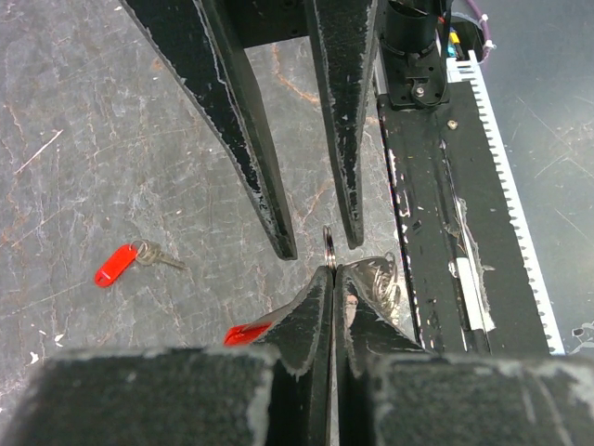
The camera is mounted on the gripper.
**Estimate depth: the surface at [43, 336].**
Maybe 39.7 centimetres.

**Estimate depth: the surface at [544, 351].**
Maybe 33.5 centimetres.

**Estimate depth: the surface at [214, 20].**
Maybe 9.5 centimetres.

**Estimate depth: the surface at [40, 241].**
Maybe 43.8 centimetres.

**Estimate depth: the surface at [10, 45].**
Maybe 55.7 centimetres.

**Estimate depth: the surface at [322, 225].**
Maybe 41.1 centimetres.

